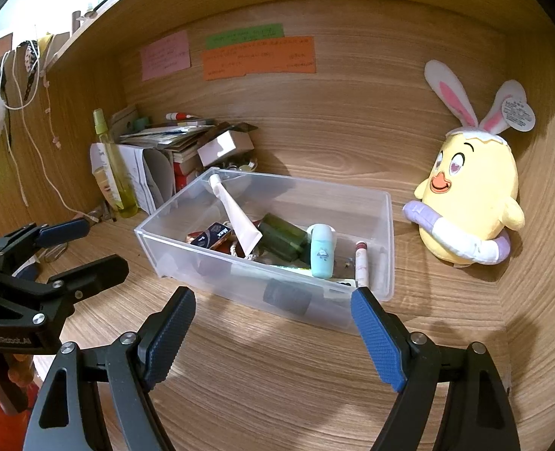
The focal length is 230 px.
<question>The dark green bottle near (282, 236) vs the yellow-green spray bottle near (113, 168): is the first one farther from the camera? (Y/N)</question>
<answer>N</answer>
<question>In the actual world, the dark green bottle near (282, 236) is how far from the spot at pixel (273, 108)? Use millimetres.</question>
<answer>238 mm</answer>
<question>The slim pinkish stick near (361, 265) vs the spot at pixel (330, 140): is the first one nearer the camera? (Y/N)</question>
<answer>Y</answer>
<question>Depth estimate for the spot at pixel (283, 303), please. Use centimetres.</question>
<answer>20 cm</answer>
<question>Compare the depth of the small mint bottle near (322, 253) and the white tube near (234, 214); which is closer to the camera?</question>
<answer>The small mint bottle</answer>
